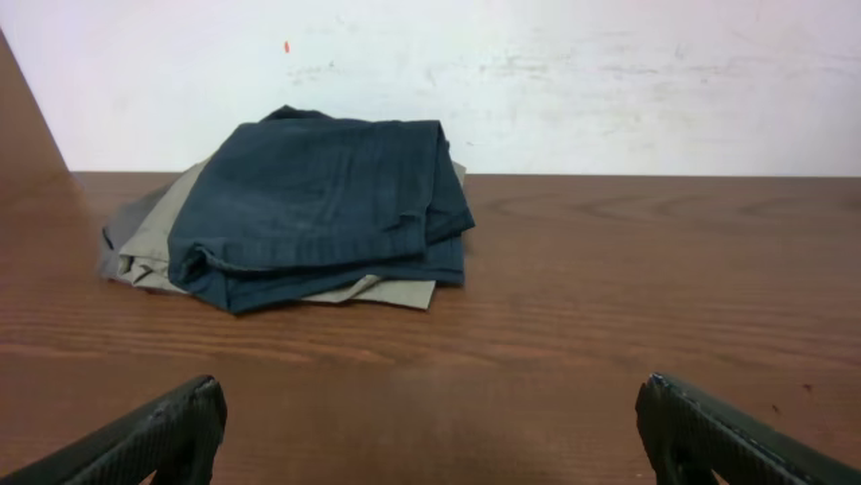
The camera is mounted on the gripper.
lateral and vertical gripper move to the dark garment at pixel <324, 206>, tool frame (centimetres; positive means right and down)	[-10, 7]
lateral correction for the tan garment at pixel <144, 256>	left
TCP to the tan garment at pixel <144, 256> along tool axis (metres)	0.27
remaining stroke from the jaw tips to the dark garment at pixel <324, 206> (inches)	11
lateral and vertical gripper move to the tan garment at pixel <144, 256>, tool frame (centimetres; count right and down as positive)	[-26, 11]
